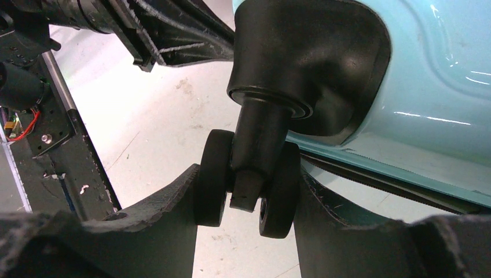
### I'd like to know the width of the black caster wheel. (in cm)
roughly 1.6 centimetres

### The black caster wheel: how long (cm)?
That's around 4.8 centimetres.

